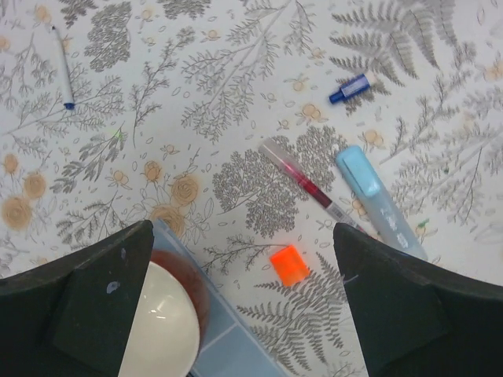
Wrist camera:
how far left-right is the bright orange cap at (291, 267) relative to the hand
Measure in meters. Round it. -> Roughly 0.04 meters right for the bright orange cap at (291, 267).
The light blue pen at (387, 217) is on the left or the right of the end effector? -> Should be right.
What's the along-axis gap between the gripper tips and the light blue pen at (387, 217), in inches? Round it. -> Roughly 3 inches.
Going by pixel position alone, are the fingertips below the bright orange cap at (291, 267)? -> No.
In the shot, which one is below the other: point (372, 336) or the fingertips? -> Point (372, 336) appears below the fingertips in the shot.
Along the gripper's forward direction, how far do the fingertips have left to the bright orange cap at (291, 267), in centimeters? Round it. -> It's 4 centimeters.
